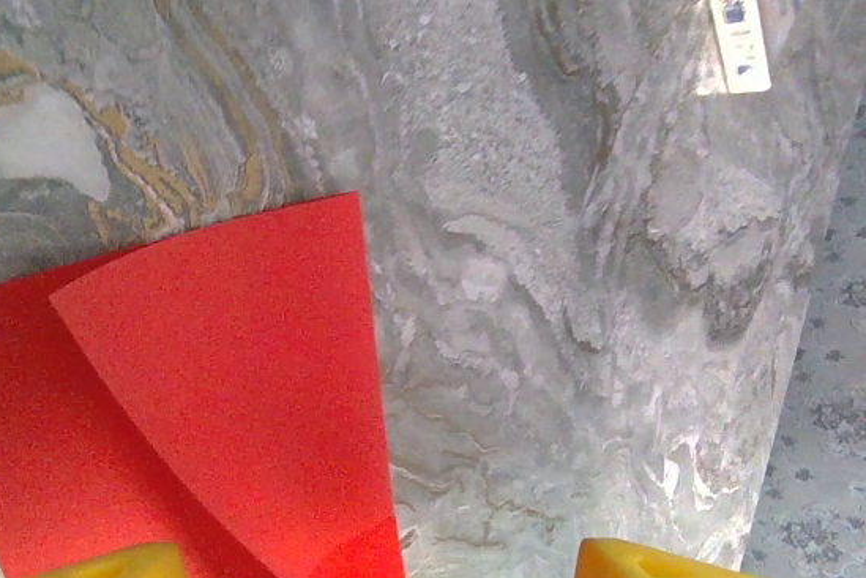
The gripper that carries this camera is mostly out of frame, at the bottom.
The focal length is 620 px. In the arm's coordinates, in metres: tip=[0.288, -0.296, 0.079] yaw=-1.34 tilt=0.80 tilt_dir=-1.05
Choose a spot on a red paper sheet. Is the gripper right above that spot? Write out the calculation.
Red paper sheet: at (177, 389)
Going straight down, the gripper lands at: (178, 453)
Gap right in the picture ≈ 0.001 m
Gap up in the picture ≈ 0.015 m
Picture right, in the arm's axes = (cos(yaw), sin(yaw)) = (cos(-1.34), sin(-1.34)) = (0.229, -0.973)
Picture up, in the arm's axes = (-sin(yaw), cos(yaw)) = (0.973, 0.229)
Move = gap right · picture right + gap up · picture up = 0.001 · (0.229, -0.973) + 0.015 · (0.973, 0.229) = (0.015, 0.002) m
Goal = tip + move = (0.288, -0.296) + (0.015, 0.002) = (0.303, -0.294) m
Length of the move = √(0.015² + 0.002²) = 0.015 m
Lined up (within 0.02 m)? 0.015 < 0.02, so yes
